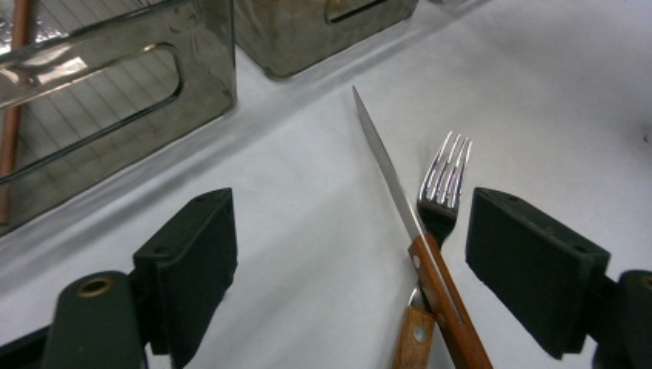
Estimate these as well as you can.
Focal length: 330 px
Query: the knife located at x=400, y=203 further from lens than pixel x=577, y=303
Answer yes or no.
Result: yes
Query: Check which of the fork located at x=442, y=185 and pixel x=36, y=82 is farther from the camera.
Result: the fork located at x=442, y=185
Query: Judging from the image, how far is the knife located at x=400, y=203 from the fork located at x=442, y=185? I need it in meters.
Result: approx. 0.034m
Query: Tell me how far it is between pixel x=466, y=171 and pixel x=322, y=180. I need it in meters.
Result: approx. 0.092m
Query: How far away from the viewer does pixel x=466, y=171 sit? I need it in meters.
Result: approx. 0.206m
